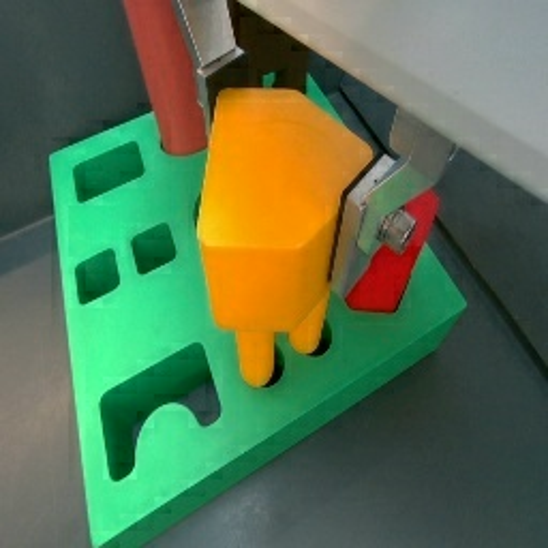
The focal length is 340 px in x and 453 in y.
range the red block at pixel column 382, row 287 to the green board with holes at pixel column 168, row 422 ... 13.1 centimetres
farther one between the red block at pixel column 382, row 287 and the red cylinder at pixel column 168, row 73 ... the red cylinder
